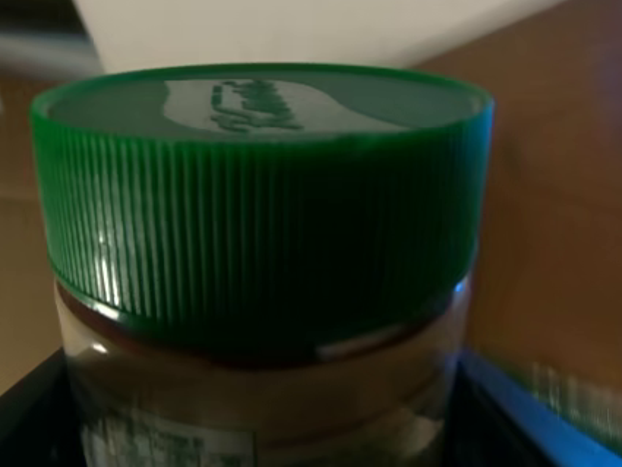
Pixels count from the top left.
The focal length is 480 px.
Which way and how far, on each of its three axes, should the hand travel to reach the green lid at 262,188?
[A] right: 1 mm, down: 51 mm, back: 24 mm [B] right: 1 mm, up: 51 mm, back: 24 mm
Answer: B
